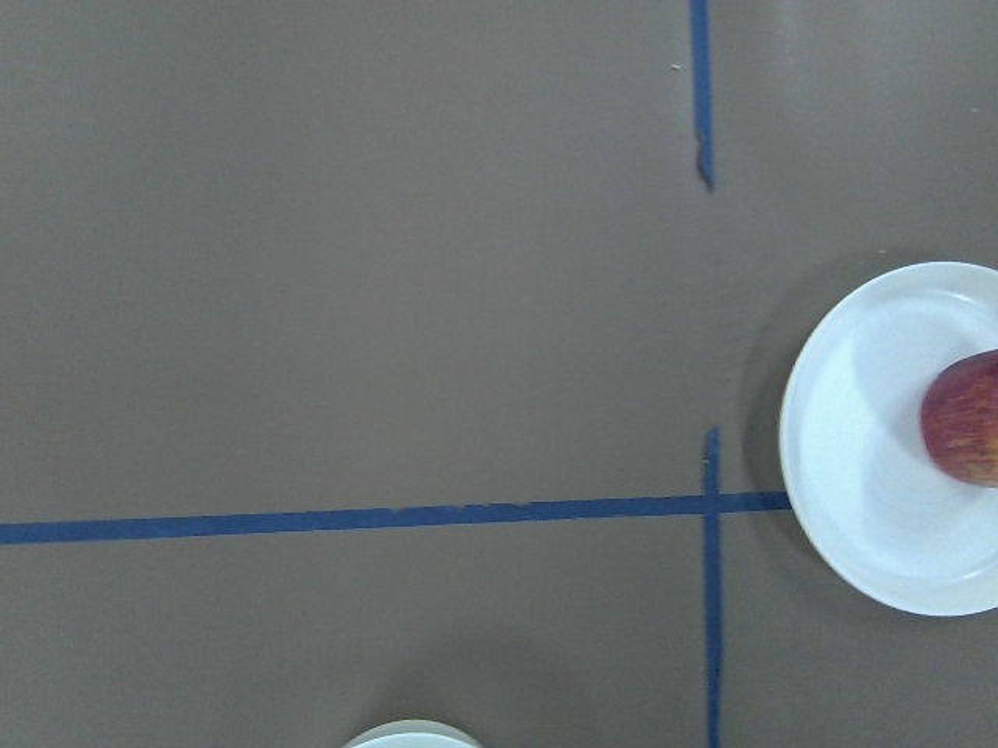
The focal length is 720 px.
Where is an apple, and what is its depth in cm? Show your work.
Location: (964, 416)
Edge pixels: (959, 362), (959, 479)
Apparent size = 479 - 362 = 117 px
Physical size ~ 5.8 cm
Distance from the camera = focal length * physical size / apparent size = 720 * 5.8 / 117 = 35.7 cm
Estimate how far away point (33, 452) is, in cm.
34.4
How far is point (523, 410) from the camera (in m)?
0.356
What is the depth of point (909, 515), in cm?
36.6
